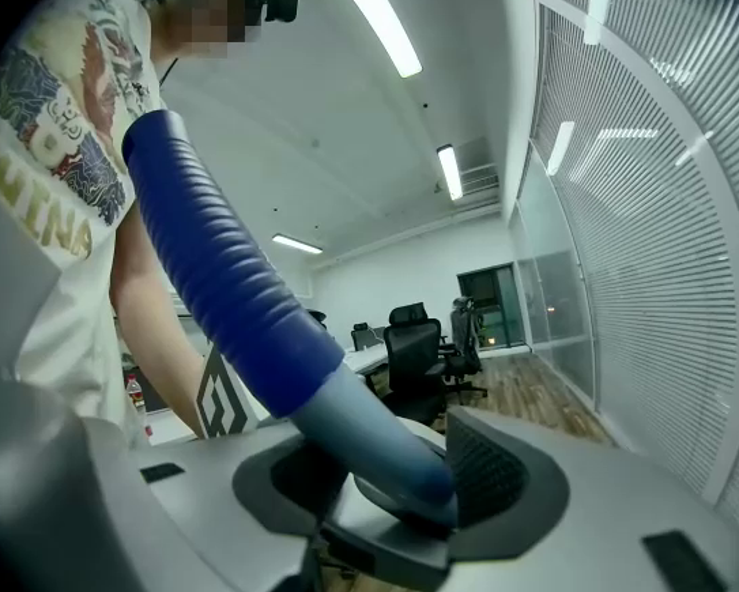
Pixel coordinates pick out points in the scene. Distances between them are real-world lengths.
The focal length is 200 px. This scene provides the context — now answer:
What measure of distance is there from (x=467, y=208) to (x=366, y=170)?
2124mm

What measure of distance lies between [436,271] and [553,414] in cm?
337.1

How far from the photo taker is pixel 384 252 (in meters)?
4.706

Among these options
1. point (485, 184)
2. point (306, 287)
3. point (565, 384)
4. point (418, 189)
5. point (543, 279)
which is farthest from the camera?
point (306, 287)

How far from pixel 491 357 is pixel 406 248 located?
2.962 m

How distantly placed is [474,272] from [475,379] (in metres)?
2.265

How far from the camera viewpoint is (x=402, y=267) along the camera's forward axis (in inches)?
177.75

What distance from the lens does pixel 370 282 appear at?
15.840 ft

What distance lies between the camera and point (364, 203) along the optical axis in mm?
3970

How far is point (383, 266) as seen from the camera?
15.456 ft

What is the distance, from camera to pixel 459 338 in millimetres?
2742

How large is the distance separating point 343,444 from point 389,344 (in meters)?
1.752

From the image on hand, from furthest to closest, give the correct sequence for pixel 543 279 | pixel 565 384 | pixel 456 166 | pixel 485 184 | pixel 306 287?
pixel 306 287
pixel 485 184
pixel 456 166
pixel 543 279
pixel 565 384

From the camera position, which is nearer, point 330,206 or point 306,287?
point 330,206

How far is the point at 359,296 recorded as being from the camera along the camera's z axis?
493.5cm

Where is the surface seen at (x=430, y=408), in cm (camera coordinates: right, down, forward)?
(40.2, 76.3, 122.6)

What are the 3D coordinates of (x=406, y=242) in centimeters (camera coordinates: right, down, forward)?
(80.8, -119.8, 449.2)

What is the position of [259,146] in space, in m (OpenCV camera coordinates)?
(-1.513, -2.003, 2.316)

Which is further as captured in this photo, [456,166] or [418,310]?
[456,166]

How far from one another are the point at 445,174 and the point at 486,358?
3354 mm

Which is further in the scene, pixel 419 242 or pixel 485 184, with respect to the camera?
pixel 419 242

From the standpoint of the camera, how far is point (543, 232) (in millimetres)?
1703

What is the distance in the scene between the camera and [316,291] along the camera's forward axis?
5.521 meters
